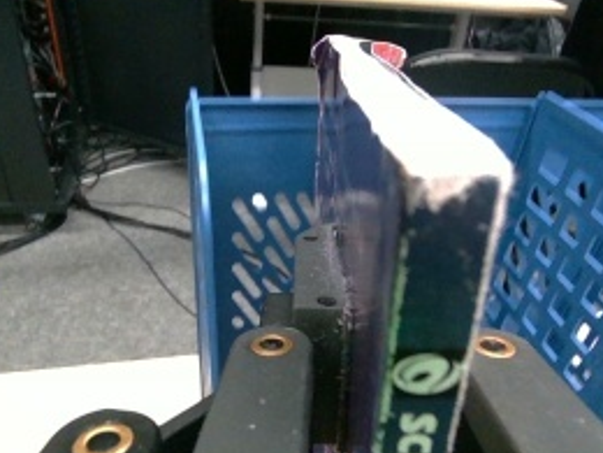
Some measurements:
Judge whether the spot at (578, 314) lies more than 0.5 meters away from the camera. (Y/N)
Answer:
N
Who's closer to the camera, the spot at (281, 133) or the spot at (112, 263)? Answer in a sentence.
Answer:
Between the spot at (112, 263) and the spot at (281, 133), the nearer to the camera turns out to be the spot at (281, 133).
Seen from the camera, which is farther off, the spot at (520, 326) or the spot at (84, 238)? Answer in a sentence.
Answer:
Comparing how far the spot at (520, 326) and the spot at (84, 238) are from the camera, the farther is the spot at (84, 238).
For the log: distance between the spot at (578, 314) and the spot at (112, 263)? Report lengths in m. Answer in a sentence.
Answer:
A string stretched from the spot at (578, 314) to the spot at (112, 263) would measure 1.396 meters.
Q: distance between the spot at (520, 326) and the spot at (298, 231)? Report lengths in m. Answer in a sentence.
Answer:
Going straight from the spot at (520, 326) to the spot at (298, 231) covers 0.129 meters.
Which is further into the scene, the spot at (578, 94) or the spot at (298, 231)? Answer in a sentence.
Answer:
Between the spot at (578, 94) and the spot at (298, 231), the more distant from the lens is the spot at (578, 94).
